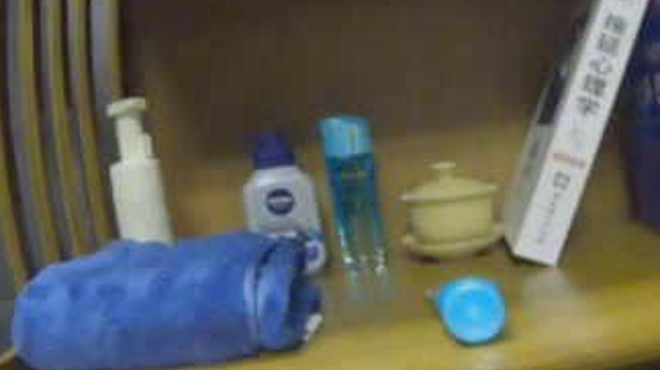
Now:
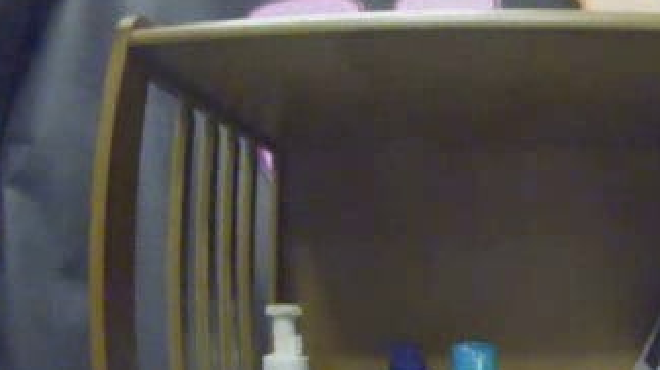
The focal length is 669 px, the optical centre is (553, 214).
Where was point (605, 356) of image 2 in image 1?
[495, 127]
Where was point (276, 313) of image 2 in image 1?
[119, 112]
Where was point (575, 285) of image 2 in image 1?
[450, 60]
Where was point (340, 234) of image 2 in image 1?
[187, 33]
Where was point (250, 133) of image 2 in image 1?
out of view
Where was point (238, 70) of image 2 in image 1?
out of view
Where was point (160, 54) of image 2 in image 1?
out of view
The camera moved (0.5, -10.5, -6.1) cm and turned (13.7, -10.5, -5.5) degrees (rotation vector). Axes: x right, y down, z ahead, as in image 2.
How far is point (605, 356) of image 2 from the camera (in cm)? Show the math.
Same point in image 1: (495, 127)
Lens distortion: too large to triangulate
Depth by eye: about 70.2 cm
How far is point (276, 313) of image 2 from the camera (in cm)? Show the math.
Same point in image 1: (119, 112)
Lens distortion: too large to triangulate
Depth by eye: about 57.3 cm
